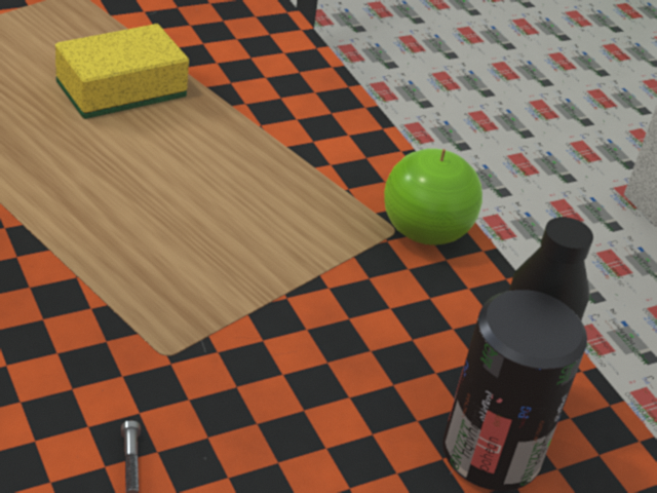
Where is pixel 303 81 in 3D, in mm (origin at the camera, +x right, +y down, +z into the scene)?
(-23, -152, 1103)

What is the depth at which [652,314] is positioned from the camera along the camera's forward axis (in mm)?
2211

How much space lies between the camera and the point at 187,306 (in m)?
0.86

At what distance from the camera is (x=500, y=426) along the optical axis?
0.73 m

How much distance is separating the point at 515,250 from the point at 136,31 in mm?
1371

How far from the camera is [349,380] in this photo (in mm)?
826

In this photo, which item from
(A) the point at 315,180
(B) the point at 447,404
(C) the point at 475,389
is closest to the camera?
(C) the point at 475,389

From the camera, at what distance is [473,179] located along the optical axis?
916 mm

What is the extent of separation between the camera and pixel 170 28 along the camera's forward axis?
114.4 centimetres

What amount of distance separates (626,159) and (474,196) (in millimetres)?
1762

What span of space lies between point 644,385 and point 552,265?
1.41 meters

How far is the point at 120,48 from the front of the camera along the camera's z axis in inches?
40.58

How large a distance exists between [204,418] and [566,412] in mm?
250

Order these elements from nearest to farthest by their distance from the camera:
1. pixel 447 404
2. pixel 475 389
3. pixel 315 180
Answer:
pixel 475 389 → pixel 447 404 → pixel 315 180

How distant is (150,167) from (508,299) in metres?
0.37

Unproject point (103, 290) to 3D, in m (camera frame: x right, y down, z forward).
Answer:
(-0.162, 0.031, 0.861)

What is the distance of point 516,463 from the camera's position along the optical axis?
2.450 ft

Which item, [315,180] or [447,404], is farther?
[315,180]

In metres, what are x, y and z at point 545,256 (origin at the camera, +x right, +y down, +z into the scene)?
(0.135, 0.006, 0.743)

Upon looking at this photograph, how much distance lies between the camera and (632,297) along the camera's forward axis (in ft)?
7.36

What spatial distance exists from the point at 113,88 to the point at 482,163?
1581 mm

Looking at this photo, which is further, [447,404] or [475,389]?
[447,404]

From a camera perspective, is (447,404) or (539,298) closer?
(539,298)
